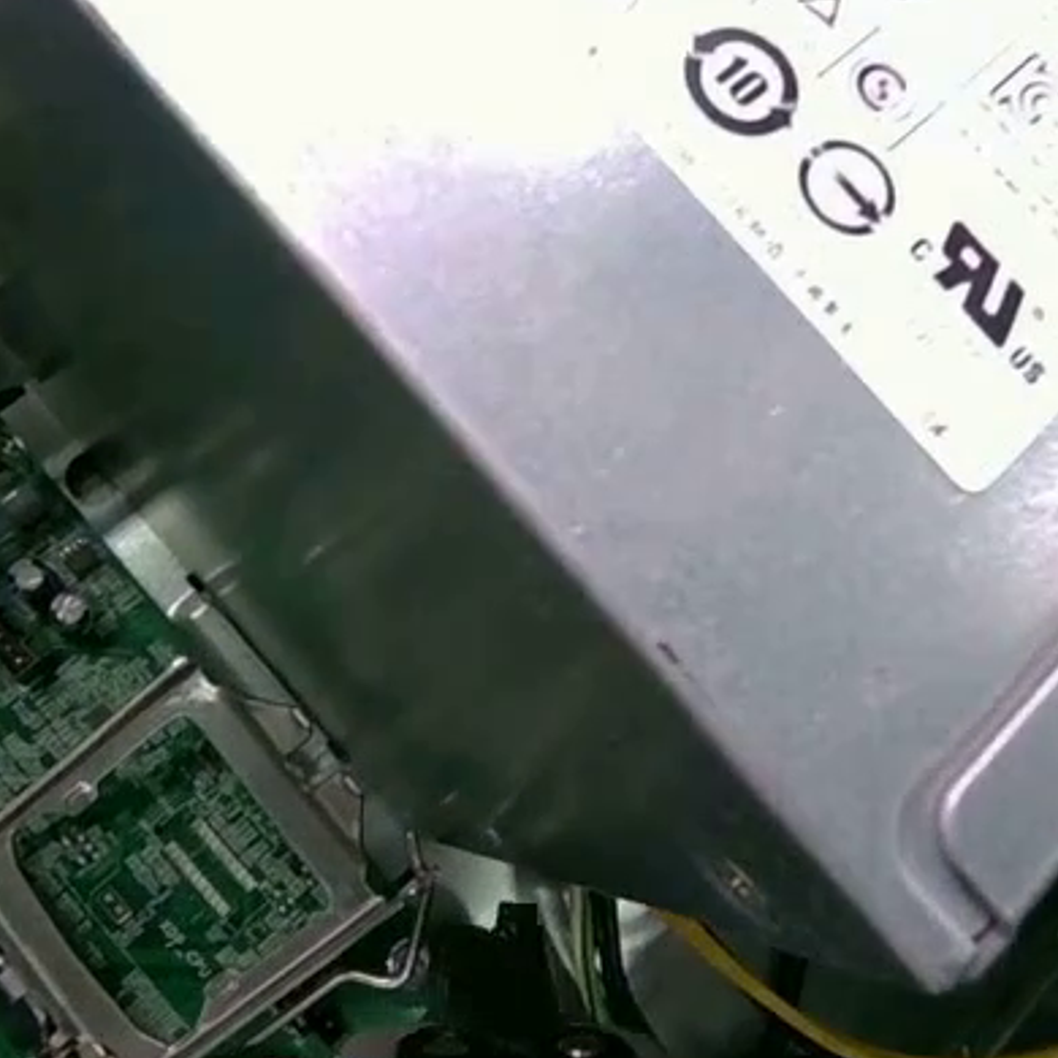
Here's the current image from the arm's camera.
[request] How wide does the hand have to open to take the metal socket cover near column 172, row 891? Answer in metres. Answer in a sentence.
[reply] The metal socket cover near column 172, row 891 is approximately 0.052 m in width.
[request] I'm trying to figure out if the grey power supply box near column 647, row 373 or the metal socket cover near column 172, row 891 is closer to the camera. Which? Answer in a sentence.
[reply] Comparing how far the grey power supply box near column 647, row 373 and the metal socket cover near column 172, row 891 are from the camera, the nearer is the grey power supply box.
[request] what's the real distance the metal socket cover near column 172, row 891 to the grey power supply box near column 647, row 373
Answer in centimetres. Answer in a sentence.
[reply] In the real scene, the metal socket cover near column 172, row 891 and the grey power supply box near column 647, row 373 are separated by 14.9 cm, point to point.
